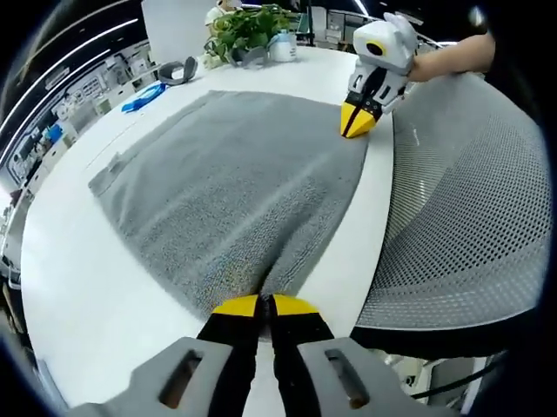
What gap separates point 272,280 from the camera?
129 millimetres

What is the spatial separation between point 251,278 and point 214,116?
27.6 cm

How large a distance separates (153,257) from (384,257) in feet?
0.684

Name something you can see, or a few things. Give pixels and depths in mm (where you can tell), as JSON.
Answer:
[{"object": "potted plant", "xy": [244, 30]}, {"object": "white table", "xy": [78, 287]}, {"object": "grey towel", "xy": [231, 178], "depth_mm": 188}]

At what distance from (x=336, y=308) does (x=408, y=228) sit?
102 millimetres

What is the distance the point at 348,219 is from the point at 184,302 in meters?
0.156

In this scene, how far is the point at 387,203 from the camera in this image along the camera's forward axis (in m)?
0.165

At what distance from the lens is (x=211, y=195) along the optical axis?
0.581 feet

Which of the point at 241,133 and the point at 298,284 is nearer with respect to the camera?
the point at 298,284

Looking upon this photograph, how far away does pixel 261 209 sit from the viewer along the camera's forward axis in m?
0.164

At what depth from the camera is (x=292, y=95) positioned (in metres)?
0.321

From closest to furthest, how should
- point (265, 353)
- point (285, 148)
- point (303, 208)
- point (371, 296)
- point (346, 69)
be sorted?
point (265, 353) → point (371, 296) → point (303, 208) → point (285, 148) → point (346, 69)

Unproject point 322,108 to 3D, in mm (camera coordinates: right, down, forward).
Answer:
(89, -183, 283)

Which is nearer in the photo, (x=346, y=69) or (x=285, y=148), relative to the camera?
(x=285, y=148)

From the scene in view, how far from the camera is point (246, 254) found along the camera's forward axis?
137 millimetres

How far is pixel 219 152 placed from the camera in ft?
0.708

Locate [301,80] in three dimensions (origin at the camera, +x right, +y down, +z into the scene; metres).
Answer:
(0.077, -0.348, 0.396)

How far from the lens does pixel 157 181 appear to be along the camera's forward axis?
197mm
